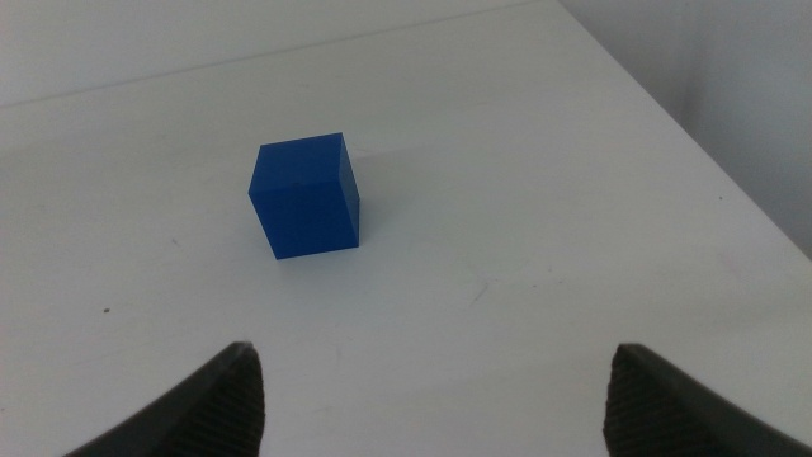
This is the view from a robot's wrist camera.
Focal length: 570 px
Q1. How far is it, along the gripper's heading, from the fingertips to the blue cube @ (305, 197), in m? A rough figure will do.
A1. 0.20 meters

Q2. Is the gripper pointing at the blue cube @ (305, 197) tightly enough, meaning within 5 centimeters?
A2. no

